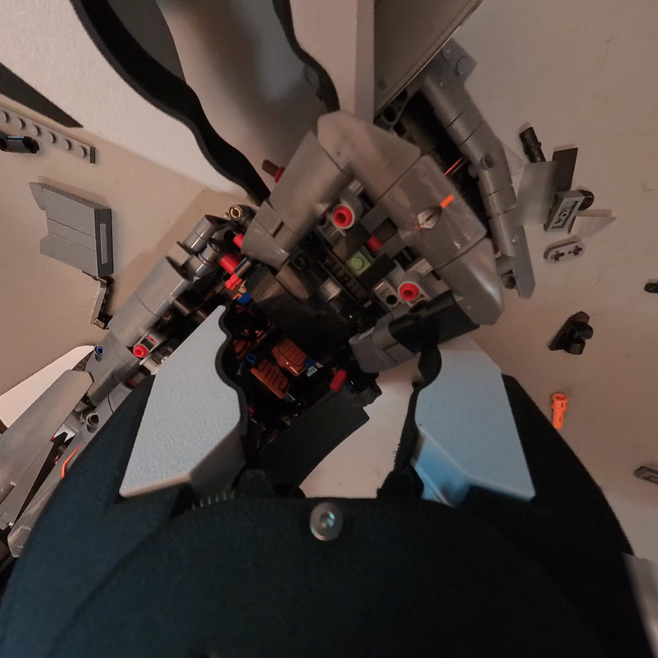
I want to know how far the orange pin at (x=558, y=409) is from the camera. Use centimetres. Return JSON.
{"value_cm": 16.6}
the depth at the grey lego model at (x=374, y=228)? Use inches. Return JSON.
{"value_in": 4.2}
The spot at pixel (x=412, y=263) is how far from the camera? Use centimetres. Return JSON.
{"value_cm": 11.7}
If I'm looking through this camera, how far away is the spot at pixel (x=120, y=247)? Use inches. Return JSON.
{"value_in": 6.5}
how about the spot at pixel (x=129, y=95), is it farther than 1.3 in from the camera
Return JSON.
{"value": true}
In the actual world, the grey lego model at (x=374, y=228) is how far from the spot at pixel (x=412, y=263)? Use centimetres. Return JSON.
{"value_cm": 2.4}
